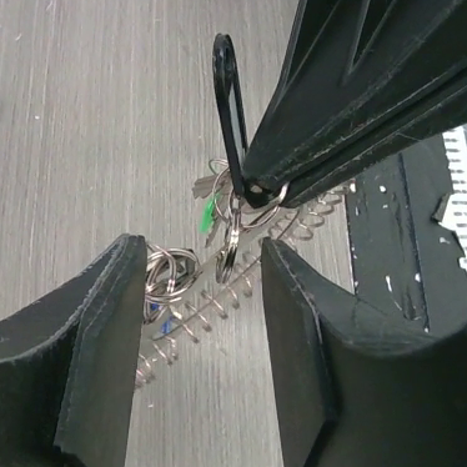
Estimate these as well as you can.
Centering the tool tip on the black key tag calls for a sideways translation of 0.6 cm right.
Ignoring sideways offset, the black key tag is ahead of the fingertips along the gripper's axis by 1.4 cm.
